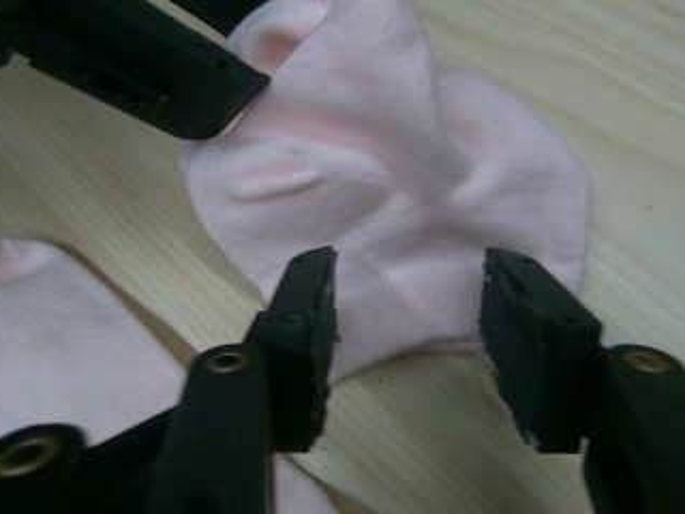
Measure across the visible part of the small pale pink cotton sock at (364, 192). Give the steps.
Real size ≈ 7.4 cm
Endpoints: (258, 284), (492, 83)
Size in the image = √((492 − 258)² + (284 − 83)²) = 308 px
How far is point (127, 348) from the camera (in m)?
0.118
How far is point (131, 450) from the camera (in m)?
0.061
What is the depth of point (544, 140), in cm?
11.1
